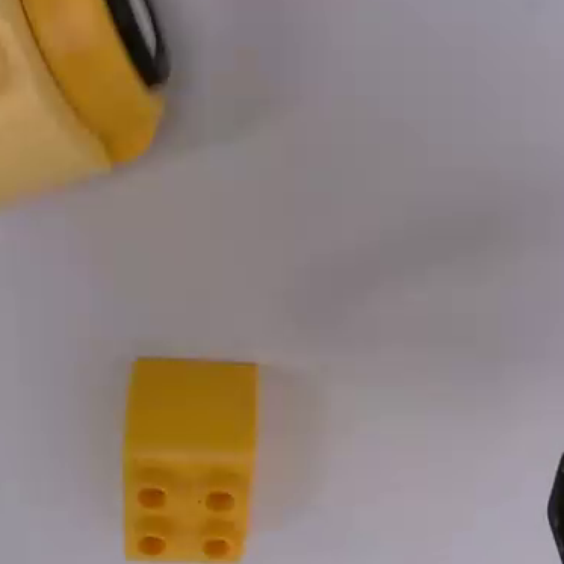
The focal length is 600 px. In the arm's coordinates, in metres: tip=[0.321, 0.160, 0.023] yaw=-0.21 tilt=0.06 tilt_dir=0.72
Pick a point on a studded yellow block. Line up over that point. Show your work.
Studded yellow block: pixel (189, 434)
Spot straight below the gripper: (256, 313)
Gap right in the picture ≈ -0.018 m
Gap up in the picture ≈ -0.022 m
Picture right, in the arm's axes = (cos(yaw), sin(yaw)) = (cos(-0.21), sin(-0.21)) = (0.978, -0.208)
Picture up, in the arm's axes = (-sin(yaw), cos(yaw)) = (0.208, 0.978)
Move = gap right · picture right + gap up · picture up = -0.018 · (0.978, -0.208) + (-0.022) · (0.208, 0.978) = (-0.022, -0.018) m
Goal = tip + move = (0.321, 0.160) + (-0.022, -0.018) = (0.299, 0.142) m
Length of the move = √((-0.022)² + (-0.018)²) = 0.028 m
Lined up before the move (within 0.02 m)? 0.028 ≥ 0.02, so no
